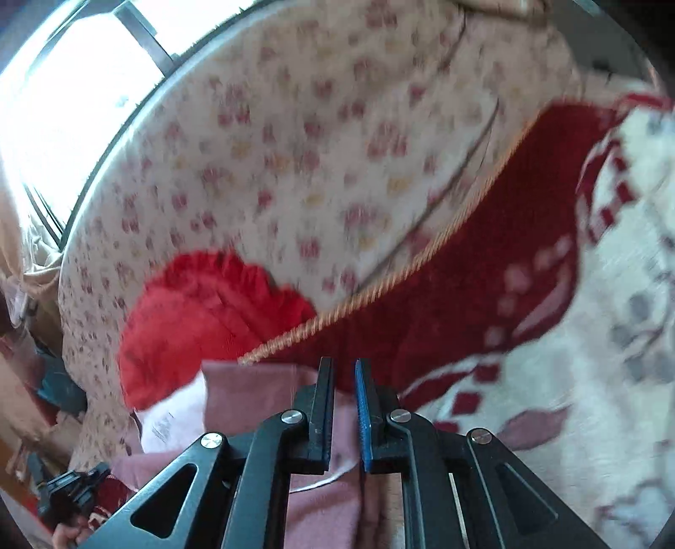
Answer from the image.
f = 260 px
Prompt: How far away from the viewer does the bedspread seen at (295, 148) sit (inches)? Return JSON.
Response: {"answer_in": 11.8}

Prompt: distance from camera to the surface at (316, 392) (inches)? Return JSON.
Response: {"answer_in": 3.7}

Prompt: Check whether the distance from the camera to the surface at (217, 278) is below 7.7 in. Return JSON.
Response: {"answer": false}

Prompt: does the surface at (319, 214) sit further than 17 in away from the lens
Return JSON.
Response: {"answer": false}

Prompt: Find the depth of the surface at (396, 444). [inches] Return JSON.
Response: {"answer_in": 2.7}

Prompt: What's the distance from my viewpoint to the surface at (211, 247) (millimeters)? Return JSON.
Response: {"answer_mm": 338}

